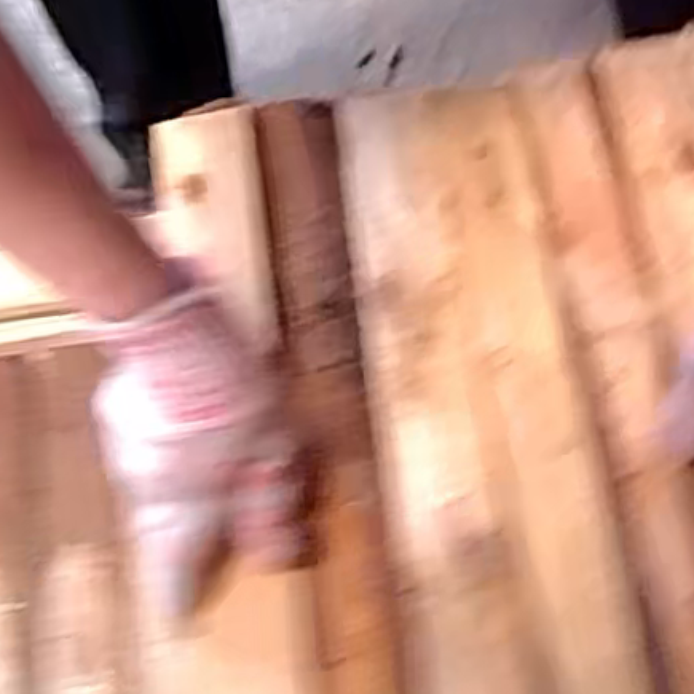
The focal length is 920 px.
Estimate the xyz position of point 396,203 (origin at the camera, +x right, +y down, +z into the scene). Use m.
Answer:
(0.028, -0.078, 0.517)

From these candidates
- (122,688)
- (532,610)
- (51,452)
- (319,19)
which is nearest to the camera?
(532,610)

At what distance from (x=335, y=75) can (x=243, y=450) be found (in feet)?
1.857

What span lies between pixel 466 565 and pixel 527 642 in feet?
0.150

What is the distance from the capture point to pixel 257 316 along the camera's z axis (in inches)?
19.29

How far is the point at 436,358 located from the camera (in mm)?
474

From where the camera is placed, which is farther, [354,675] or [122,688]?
[122,688]

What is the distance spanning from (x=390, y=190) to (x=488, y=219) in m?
0.057

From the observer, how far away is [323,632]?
0.432 meters

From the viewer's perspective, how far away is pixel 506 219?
1.651ft

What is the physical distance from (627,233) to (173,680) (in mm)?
337

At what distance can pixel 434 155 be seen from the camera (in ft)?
1.725

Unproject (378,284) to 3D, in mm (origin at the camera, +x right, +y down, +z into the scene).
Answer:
(18, -32, 498)

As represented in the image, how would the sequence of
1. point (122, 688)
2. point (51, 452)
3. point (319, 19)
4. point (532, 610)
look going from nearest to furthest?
point (532, 610), point (122, 688), point (51, 452), point (319, 19)

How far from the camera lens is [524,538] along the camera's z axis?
427 mm

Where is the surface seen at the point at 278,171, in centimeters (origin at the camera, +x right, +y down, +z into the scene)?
(-3.6, -9.5, 53.2)

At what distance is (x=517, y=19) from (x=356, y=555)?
619 millimetres

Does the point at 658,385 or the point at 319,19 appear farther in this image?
the point at 319,19

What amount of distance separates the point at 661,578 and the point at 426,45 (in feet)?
2.049

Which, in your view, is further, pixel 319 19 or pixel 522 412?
pixel 319 19

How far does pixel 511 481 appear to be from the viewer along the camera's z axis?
1.446 ft

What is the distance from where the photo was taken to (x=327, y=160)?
539mm

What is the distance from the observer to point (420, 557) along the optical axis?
1.422 ft
